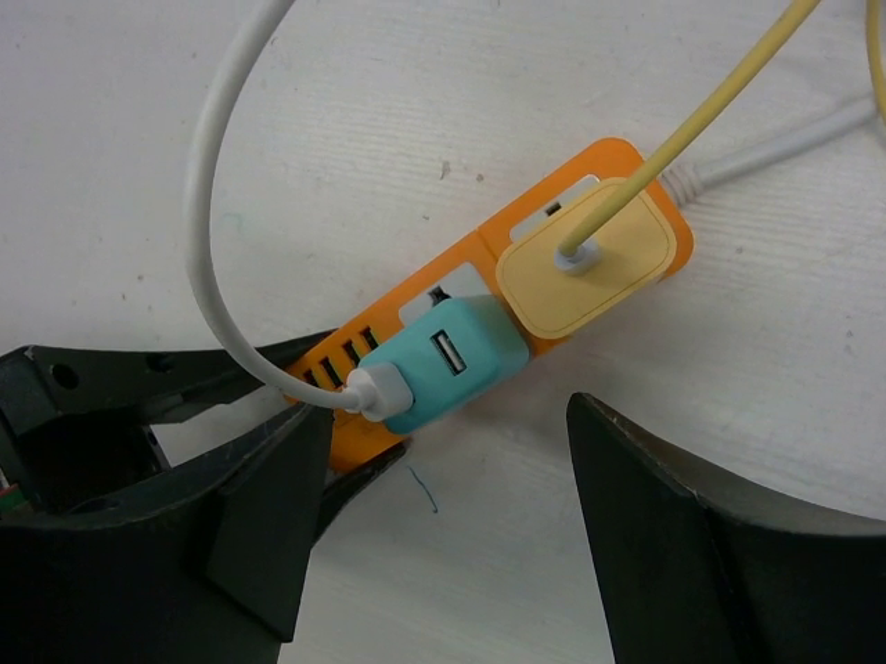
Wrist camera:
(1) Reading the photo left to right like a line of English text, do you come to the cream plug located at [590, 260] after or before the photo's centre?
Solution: after
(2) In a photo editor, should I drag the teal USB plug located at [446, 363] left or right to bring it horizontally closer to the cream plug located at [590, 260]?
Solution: right
